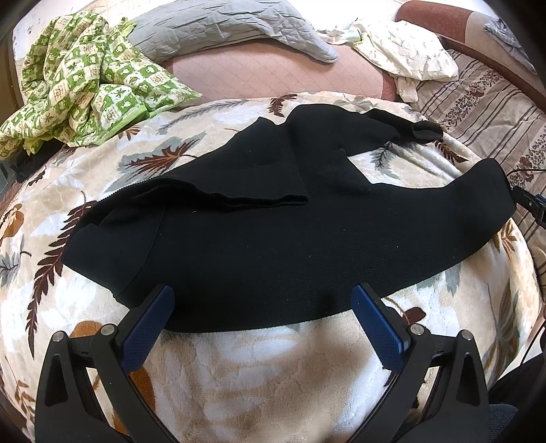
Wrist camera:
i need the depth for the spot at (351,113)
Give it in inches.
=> 12.9 in
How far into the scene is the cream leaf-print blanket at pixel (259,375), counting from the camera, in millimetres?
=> 105 mm
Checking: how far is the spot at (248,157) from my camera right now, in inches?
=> 8.7 in
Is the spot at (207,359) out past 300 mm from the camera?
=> No
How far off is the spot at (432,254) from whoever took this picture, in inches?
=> 5.8 in
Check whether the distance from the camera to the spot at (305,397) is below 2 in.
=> No
